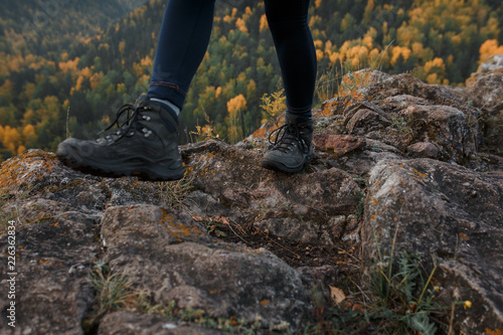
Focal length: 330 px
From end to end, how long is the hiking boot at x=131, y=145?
27.7 cm
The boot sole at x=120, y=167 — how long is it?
28.7 cm
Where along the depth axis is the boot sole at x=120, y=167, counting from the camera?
73.7 cm
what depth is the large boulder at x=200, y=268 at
61.6 cm
